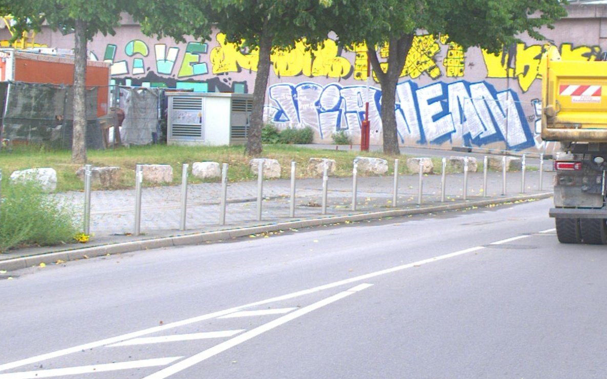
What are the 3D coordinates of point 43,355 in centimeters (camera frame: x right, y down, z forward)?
(-173, 110, 1180)

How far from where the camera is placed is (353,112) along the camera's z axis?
6811 cm

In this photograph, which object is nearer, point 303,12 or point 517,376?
point 517,376

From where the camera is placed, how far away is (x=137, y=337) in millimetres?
12876

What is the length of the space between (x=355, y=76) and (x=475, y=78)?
509cm

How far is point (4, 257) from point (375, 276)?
392cm

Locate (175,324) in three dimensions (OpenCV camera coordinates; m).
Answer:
(-0.99, 1.04, 13.67)

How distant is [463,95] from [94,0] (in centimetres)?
3265

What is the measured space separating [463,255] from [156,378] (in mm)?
11771

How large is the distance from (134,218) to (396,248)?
506 centimetres

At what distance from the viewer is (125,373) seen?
11063 mm

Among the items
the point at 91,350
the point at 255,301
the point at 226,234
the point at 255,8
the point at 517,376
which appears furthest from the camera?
the point at 255,8

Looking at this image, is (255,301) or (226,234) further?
(226,234)

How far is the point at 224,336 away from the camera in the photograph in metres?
13.1

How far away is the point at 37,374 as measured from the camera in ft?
35.8

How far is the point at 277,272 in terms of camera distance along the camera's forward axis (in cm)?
1876

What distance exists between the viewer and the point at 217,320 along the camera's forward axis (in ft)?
46.3

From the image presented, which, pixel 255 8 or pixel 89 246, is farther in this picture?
pixel 255 8

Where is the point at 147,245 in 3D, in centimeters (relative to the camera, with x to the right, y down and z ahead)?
(-189, 68, 2142)

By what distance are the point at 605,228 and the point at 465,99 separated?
42.1m

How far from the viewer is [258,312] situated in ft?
48.5

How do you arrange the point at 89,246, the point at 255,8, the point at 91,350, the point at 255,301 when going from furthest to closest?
the point at 255,8
the point at 89,246
the point at 255,301
the point at 91,350

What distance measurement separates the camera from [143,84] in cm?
5819
